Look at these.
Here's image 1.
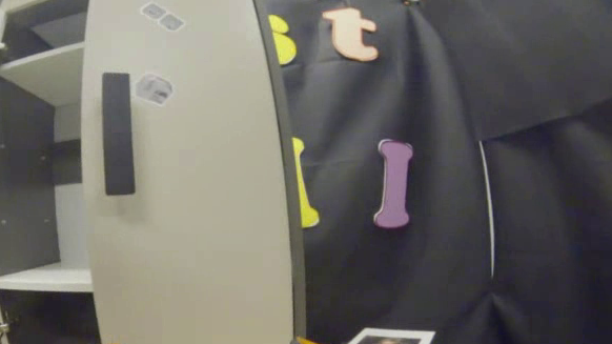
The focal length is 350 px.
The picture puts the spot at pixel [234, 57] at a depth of 43.7 cm.
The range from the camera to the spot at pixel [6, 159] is 40.7 cm.
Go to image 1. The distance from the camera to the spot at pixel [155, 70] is 37.4 cm.
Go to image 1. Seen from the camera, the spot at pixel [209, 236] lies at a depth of 37.2 cm.
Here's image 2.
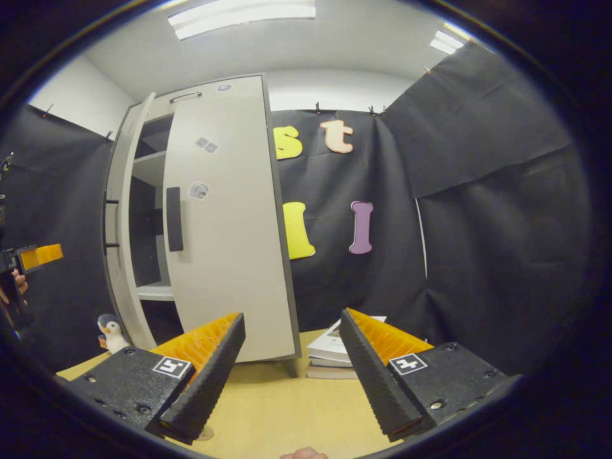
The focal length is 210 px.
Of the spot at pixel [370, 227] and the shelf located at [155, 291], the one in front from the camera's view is the shelf located at [155, 291].
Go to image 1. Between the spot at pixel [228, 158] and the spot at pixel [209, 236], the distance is 11.2 cm.
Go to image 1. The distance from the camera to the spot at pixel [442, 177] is 95.6 cm.
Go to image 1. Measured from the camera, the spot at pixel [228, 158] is 40.4 cm away.
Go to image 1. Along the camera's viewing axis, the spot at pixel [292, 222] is 43.0 cm out.
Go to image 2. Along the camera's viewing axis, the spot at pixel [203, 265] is 36.3 cm out.
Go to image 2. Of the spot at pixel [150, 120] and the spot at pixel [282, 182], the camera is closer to the spot at pixel [150, 120].
